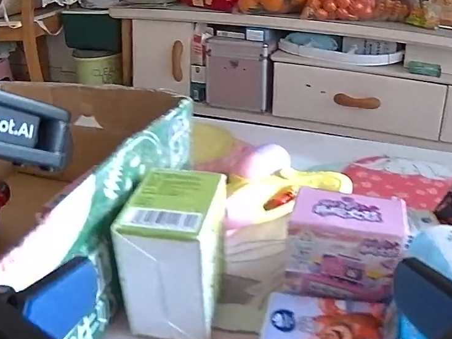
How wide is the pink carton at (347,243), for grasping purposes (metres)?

0.069 metres

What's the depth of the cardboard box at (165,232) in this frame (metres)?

0.228 metres

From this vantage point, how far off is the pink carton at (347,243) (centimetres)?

25.4 centimetres

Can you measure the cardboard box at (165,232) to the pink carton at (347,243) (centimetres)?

10.3 centimetres

